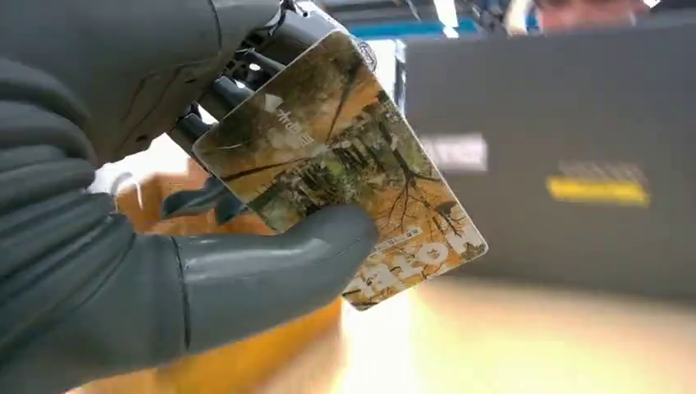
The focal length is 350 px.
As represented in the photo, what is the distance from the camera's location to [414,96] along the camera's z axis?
0.34 meters

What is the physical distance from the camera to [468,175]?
0.34 m

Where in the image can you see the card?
[340, 164]
